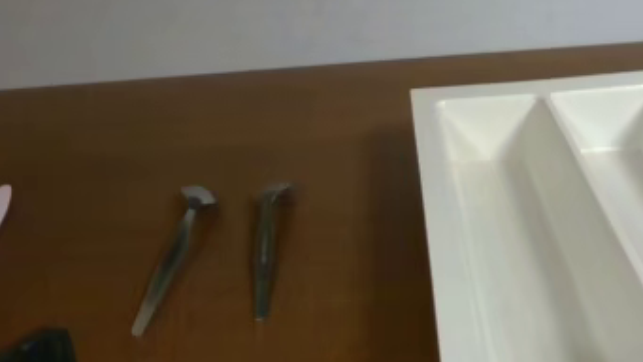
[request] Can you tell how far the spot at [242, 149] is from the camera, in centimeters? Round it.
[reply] 50 centimeters
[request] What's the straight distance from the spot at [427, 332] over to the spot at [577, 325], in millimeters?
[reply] 76 millimeters
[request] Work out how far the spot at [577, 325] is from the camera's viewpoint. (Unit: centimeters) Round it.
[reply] 30 centimeters
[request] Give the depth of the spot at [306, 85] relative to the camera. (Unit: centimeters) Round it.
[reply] 58 centimeters
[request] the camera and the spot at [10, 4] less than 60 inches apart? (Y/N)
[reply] Y
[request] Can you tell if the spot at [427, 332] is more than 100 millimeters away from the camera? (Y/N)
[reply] Y
